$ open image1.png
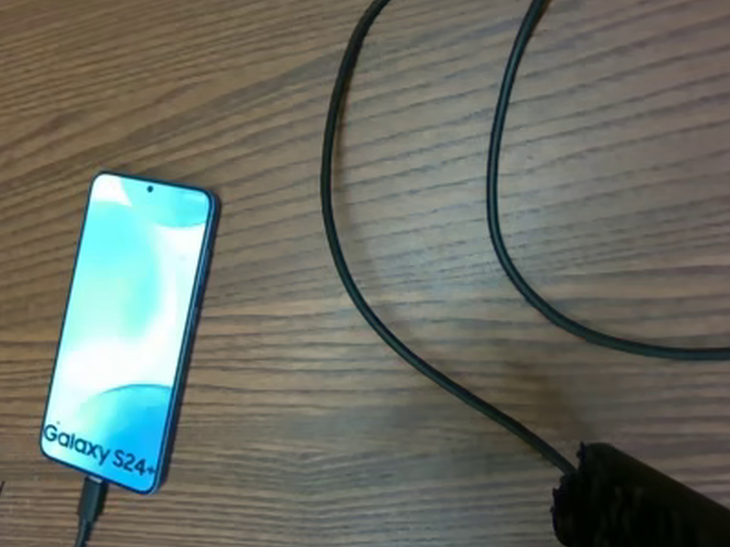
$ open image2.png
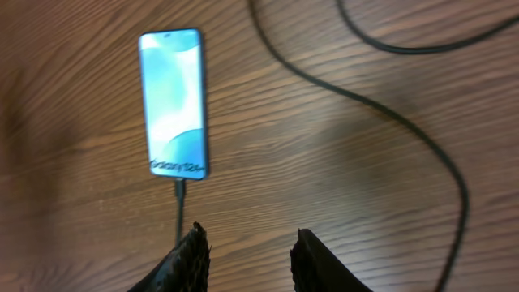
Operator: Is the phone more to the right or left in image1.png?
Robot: Left
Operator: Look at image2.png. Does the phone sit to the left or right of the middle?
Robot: Left
